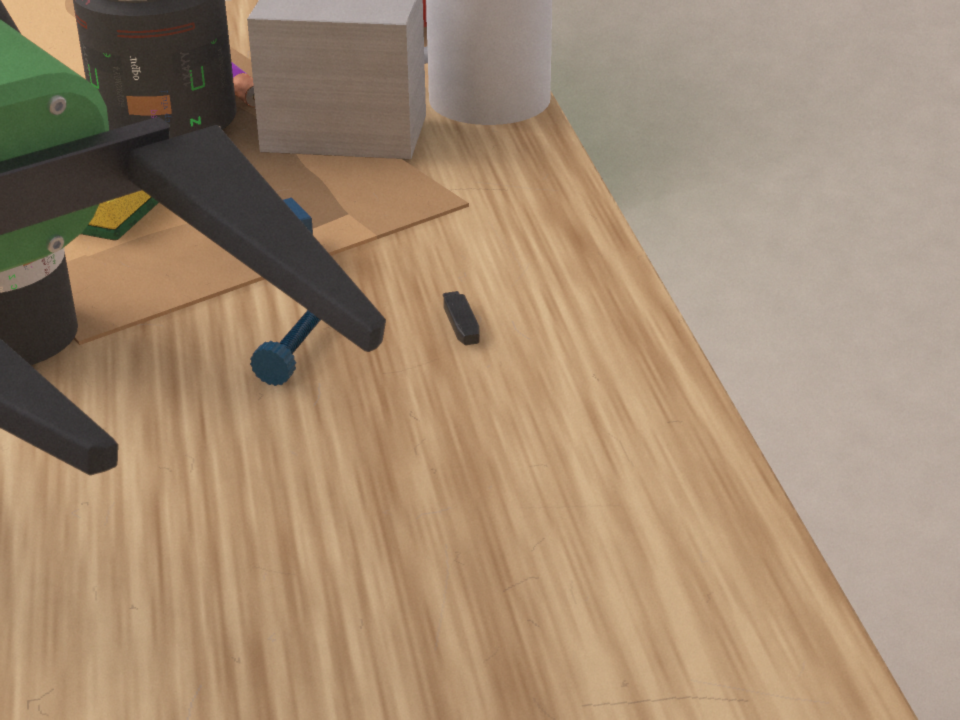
am i right that the point at column 312, row 117 is further from camera than the plug located at column 461, row 318 Answer: yep
For this image, determine the depth of the block located at column 338, row 76. Use inches. A rough figure will do. Answer: 33
Which is farther away in this picture, the point at column 120, row 237 or the bolt located at column 280, row 355? Answer: point at column 120, row 237
Farther one, the point at column 152, row 7 or the point at column 70, row 70? Answer: point at column 152, row 7
Please report the distance between the lens and the point at column 274, row 40. Use inches. A rough figure will do. Answer: 33
For my depth test, please say which of the point at column 465, row 117 and the point at column 729, row 360 is the farther object. Answer: point at column 729, row 360
what's the real distance the block located at column 338, row 76 to the plug located at column 461, row 318
Use inches. A rough figure will do. Answer: 8
